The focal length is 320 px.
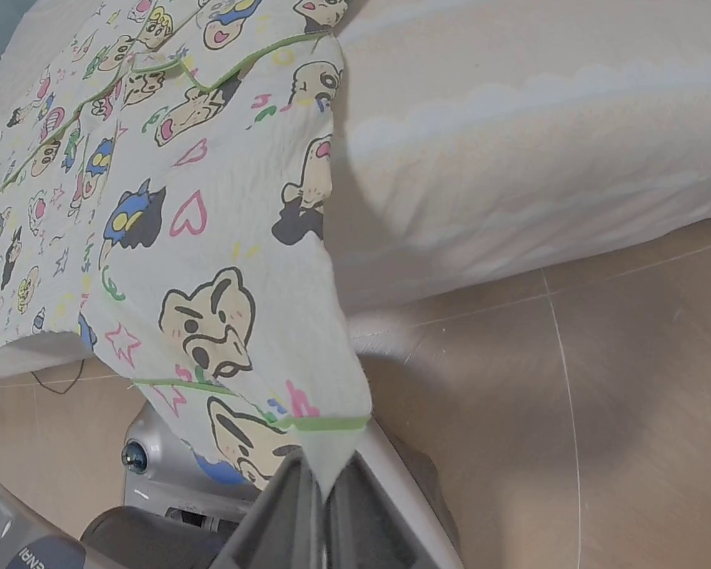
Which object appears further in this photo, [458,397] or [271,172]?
[458,397]

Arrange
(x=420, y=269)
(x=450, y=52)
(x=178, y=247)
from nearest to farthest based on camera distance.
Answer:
(x=178, y=247) < (x=450, y=52) < (x=420, y=269)

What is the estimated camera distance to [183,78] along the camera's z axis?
16.6cm

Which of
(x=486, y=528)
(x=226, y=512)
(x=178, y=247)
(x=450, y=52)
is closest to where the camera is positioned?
(x=178, y=247)

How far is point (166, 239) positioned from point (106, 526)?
323 mm

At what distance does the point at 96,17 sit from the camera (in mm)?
292

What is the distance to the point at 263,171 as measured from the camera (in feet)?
0.399

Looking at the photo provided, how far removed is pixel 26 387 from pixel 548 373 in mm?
1673

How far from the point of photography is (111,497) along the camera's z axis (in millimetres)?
666

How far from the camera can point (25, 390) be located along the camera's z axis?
85.6 centimetres

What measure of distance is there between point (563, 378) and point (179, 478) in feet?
1.907

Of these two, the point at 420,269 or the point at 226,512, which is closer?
the point at 420,269

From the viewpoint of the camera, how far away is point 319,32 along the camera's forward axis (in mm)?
149

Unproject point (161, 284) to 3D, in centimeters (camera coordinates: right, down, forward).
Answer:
(-8.0, 0.0, 11.9)

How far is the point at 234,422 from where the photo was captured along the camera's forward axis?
0.101m

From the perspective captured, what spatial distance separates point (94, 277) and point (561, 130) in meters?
0.251

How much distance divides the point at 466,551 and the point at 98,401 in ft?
3.230

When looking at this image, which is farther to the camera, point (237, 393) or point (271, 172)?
point (271, 172)

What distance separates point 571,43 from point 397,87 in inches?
3.79

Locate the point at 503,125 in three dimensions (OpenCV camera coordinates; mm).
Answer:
(71, -74, 139)

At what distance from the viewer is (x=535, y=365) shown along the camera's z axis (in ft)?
1.612

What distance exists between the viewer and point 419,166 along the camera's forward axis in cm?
15.3

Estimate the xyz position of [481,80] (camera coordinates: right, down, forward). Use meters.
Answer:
(0.063, -0.097, 0.137)
